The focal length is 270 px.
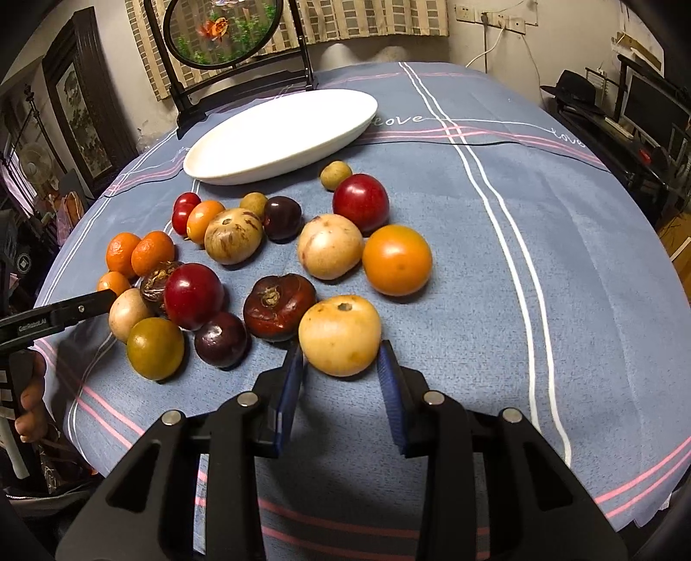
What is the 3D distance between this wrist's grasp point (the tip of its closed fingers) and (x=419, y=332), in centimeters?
4.0

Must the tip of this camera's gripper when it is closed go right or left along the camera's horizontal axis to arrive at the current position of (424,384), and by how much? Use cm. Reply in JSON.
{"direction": "right", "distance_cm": 2.7}

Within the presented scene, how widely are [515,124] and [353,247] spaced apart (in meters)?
0.299

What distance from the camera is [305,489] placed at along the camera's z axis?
9.1 centimetres

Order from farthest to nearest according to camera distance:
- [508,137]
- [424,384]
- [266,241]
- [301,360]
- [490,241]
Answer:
[508,137] > [266,241] > [490,241] > [301,360] > [424,384]

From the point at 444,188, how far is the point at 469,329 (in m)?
0.124

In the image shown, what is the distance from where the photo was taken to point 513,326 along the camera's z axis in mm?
120

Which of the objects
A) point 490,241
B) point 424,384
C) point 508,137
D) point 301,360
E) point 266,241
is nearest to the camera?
point 424,384

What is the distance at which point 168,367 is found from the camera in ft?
0.411

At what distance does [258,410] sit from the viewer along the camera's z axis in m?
0.072

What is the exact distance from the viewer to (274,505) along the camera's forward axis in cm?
8.6

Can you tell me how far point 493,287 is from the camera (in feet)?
0.447

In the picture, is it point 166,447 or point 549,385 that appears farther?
point 549,385

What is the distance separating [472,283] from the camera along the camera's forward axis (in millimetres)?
141

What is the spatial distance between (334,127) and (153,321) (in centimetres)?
29.1

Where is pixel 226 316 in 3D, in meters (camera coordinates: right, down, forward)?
(-0.063, 0.019, 0.134)

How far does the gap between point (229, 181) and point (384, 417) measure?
0.767ft

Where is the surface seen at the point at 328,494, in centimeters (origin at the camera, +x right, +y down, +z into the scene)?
(-0.6, 9.3, 8.9)

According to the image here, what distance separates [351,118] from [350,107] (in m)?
0.034

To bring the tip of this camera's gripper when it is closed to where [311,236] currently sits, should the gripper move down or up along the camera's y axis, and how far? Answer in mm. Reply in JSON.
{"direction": "up", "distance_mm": 62}

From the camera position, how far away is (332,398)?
0.118 meters

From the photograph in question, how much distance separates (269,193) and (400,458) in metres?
0.232

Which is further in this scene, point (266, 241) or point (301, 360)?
point (266, 241)

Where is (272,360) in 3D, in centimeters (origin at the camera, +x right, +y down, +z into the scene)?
(-3.7, 4.2, 13.4)

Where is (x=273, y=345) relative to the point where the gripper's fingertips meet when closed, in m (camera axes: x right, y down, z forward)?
(-0.039, -0.001, 0.011)

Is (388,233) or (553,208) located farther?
(553,208)

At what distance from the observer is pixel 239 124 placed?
0.344 metres
